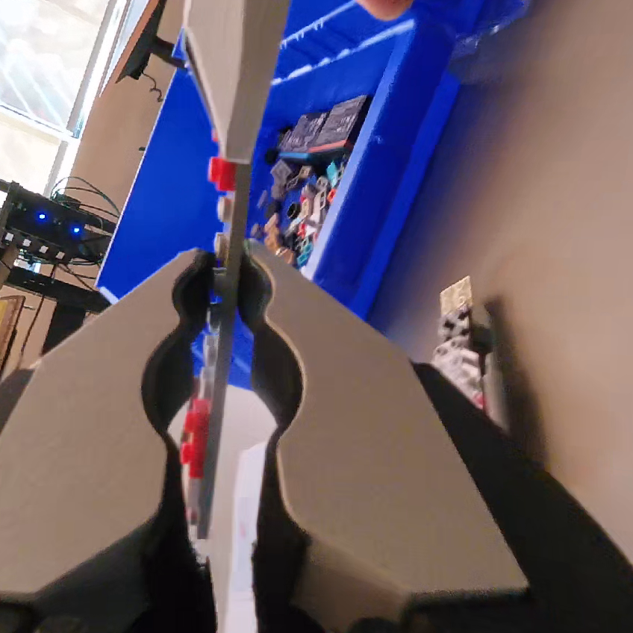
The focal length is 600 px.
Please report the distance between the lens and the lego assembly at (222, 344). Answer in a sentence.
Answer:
Along the camera's viewing axis, the lego assembly at (222, 344) is 13 cm out.
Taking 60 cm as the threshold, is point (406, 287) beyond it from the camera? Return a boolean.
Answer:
false
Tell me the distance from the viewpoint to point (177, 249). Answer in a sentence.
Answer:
The camera is separated from point (177, 249) by 55 cm.
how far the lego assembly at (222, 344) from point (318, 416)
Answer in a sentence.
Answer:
The 3D distance between the lego assembly at (222, 344) and point (318, 416) comes to 5 cm.
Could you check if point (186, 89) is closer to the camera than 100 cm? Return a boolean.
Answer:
true
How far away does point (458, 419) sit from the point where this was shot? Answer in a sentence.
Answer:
Seen from the camera, point (458, 419) lies at a depth of 9 cm.
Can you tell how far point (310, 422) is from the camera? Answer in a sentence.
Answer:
From the viewpoint of this photo, point (310, 422) is 9 cm away.
